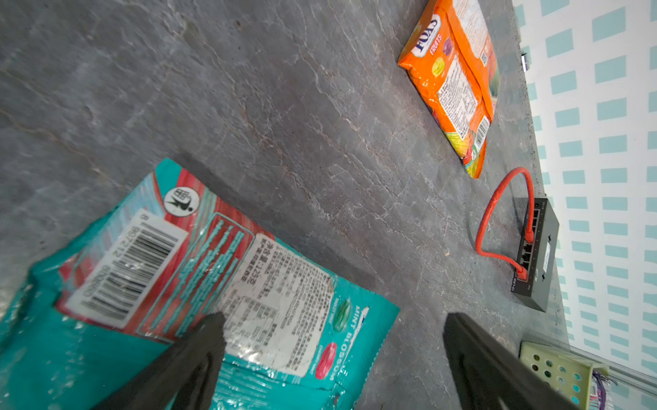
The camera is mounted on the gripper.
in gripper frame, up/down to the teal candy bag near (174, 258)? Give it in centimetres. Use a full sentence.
Seen from the wrist camera, the teal candy bag sits off the gripper axis vertically, at 2.9 centimeters up.

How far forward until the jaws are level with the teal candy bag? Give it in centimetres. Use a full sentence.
In the gripper's forward direction, the gap from the tips to the teal candy bag measures 0.6 centimeters.

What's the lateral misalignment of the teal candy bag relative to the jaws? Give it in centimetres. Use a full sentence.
Taken left-right from the claw, the teal candy bag is located 6.0 centimeters left.

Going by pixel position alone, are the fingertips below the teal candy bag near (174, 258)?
Yes.

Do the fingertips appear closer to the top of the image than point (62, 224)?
No.

